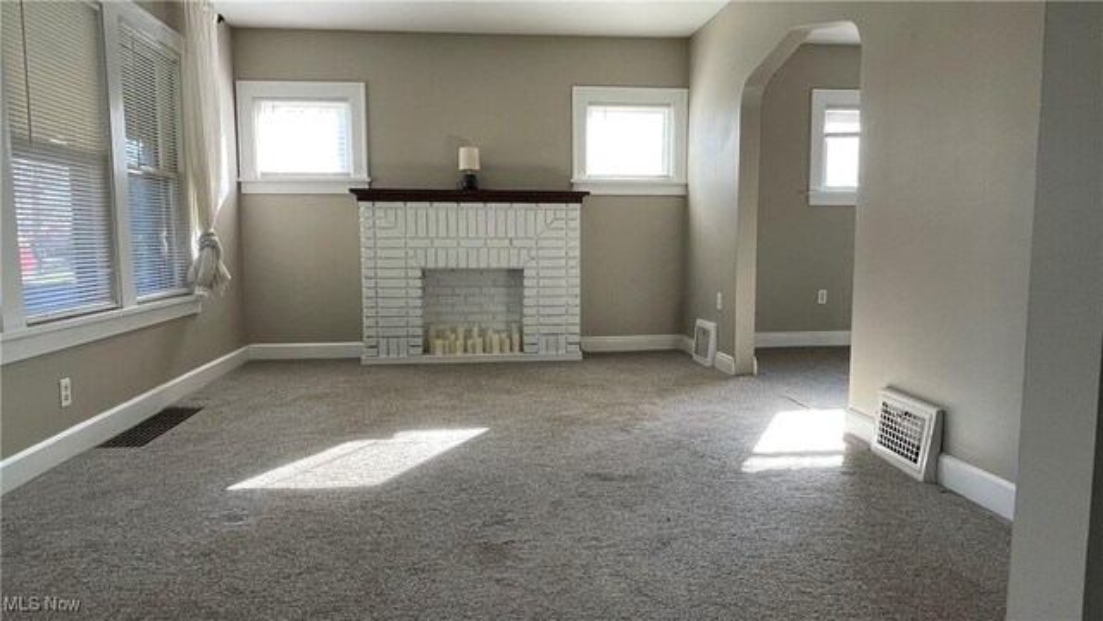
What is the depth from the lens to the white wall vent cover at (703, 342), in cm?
523.8
